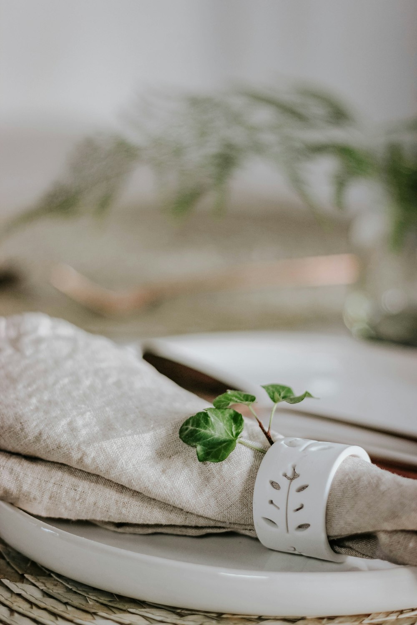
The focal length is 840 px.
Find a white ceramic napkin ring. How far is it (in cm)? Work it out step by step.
Location: (298, 496)
Endpoints: (285, 551), (309, 441)
Size in the image = sqrt((309 - 285)^2 + (551 - 441)^2) = 113 px
Real size: about 4.5 cm
Distance = focal length * real size / size in the image = 840 * 4.5 / 113 = 33.5 cm
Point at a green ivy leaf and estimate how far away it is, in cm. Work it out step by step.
Location: (212, 433)
Endpoints: (183, 442), (243, 423)
Size in the image = sqrt((243 - 183)^2 + (442 - 423)^2) = 63 px
Real size: about 2.6 cm
Distance = focal length * real size / size in the image = 840 * 2.6 / 63 = 34.7 cm
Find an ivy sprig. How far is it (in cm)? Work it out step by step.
Location: (231, 422)
Endpoints: (186, 443), (307, 391)
Size in the image = sqrt((307 - 186)^2 + (443 - 391)^2) = 132 px
Real size: about 5.6 cm
Distance = focal length * real size / size in the image = 840 * 5.6 / 132 = 35.6 cm
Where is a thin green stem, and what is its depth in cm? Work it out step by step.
Location: (261, 426)
Endpoints: (249, 404), (272, 444)
Size in the image = sqrt((272 - 249)^2 + (444 - 404)^2) = 46 px
Real size: about 2.0 cm
Distance = focal length * real size / size in the image = 840 * 2.0 / 46 = 36.5 cm
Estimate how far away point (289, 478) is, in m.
0.336
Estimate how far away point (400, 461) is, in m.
0.429
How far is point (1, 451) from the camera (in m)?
0.383
